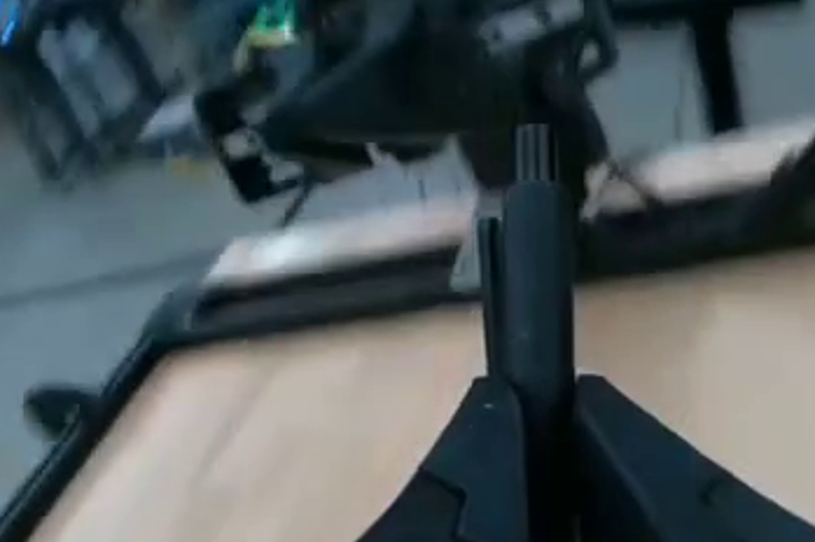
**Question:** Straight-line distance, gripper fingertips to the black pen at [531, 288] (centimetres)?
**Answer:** roughly 1.9 centimetres

